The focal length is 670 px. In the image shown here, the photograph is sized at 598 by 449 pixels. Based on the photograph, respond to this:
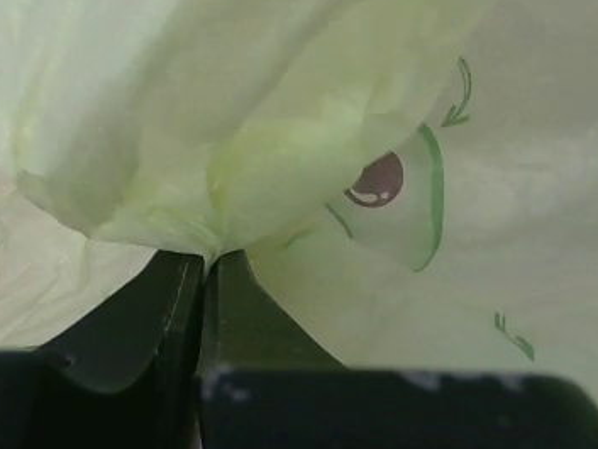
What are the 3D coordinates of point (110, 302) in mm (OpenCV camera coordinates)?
(-27, 11, 95)

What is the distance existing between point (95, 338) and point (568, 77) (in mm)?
275

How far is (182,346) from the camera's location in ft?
0.267

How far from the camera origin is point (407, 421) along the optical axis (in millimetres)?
33

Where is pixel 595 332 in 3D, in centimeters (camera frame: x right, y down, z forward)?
(13.5, 4.9, 32.6)

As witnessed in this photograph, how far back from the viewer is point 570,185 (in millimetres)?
310

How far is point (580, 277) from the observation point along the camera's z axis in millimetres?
323

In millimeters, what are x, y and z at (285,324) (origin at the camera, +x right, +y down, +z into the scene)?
(-2, 13, 90)

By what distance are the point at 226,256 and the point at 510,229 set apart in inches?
8.86

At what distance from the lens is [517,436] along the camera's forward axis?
0.033m

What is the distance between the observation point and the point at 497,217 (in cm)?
31.5

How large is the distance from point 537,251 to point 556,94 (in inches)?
2.83

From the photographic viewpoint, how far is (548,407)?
3.4cm

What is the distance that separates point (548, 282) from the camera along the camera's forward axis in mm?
323

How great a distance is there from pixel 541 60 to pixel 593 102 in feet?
0.103

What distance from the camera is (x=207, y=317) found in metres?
0.096

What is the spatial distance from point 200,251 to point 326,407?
9.0 cm
